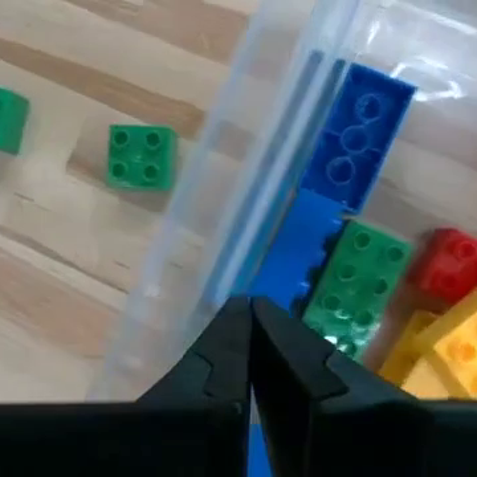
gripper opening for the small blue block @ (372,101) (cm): 3.0
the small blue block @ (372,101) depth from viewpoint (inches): 7.7
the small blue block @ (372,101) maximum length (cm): 6.2
